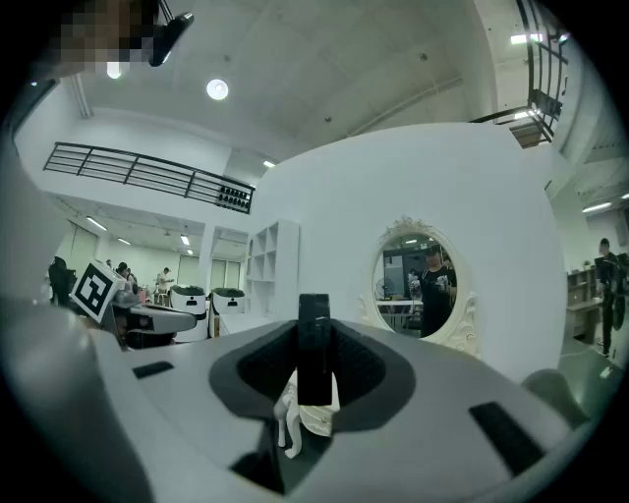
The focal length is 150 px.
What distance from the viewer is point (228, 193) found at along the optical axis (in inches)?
129.40

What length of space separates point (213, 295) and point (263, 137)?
4400 millimetres

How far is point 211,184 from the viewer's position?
300.6 cm

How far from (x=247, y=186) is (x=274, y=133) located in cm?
206.2

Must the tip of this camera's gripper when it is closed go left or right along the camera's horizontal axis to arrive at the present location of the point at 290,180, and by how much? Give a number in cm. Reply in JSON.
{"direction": "left", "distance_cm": 33.9}

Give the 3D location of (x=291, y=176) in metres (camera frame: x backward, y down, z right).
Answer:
(-2.066, -1.089, -0.335)

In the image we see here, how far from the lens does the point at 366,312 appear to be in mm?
816

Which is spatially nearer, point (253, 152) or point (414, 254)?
point (414, 254)

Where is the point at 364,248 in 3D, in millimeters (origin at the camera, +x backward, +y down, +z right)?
(-995, -9, 347)

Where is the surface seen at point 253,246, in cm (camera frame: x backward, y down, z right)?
(-197.7, -4.5, -84.7)

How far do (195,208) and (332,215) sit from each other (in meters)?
2.975

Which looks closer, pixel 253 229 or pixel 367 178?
pixel 367 178

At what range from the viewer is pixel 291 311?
54.19 inches

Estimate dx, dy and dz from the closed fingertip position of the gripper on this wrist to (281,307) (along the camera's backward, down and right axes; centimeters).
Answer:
(-121.7, 49.9, -29.7)

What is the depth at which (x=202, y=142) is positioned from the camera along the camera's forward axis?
3.047m

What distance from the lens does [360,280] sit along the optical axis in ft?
3.190

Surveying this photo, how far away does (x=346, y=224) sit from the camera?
1.146m

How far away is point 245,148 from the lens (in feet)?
11.561

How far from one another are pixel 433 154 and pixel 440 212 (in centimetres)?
39.9

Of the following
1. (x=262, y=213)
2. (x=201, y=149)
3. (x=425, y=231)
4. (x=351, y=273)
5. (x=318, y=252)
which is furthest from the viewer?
(x=201, y=149)

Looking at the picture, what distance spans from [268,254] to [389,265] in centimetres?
121.2

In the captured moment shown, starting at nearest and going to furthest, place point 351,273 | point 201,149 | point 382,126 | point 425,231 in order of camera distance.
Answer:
point 425,231, point 351,273, point 201,149, point 382,126

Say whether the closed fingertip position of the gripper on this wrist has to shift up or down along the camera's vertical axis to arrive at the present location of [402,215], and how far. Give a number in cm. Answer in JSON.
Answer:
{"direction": "up", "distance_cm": 23.9}

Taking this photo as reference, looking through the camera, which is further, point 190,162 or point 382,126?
point 382,126

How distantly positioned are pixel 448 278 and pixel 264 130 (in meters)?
5.318

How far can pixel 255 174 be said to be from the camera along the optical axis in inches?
168.44

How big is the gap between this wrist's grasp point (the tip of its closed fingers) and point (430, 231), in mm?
807
